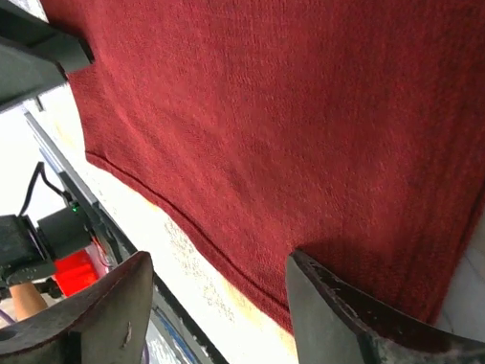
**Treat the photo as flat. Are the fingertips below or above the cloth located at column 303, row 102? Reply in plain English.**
The fingertips appear below the cloth located at column 303, row 102 in the photo.

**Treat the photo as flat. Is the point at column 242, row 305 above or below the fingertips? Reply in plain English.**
The point at column 242, row 305 appears below the fingertips in the photo.

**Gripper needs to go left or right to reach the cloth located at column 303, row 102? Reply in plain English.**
right

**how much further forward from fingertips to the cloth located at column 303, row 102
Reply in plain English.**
About 0.9 cm, forward only.

